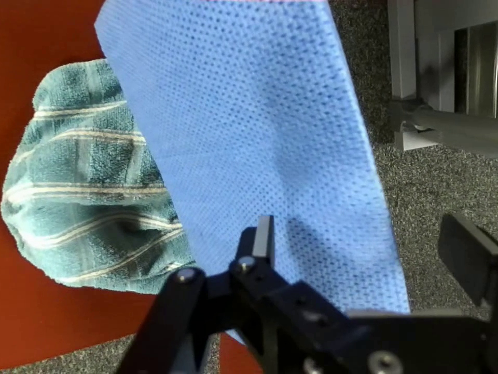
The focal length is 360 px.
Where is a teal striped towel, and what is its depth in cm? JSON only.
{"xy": [84, 192], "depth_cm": 35.5}
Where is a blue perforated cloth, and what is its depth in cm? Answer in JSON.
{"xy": [249, 130], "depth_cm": 16.8}
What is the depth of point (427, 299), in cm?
114.8
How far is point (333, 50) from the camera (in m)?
0.119
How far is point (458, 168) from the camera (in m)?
1.034
